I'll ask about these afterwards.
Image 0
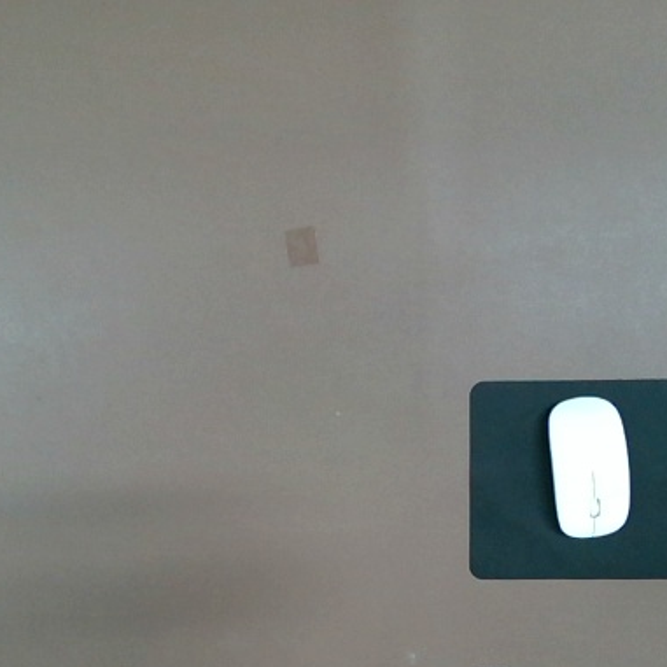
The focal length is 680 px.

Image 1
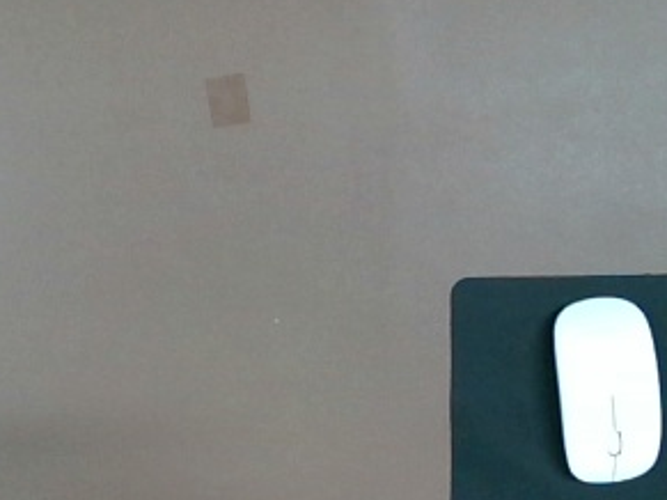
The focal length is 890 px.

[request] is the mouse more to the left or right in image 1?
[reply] right
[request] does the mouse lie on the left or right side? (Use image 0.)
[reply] right
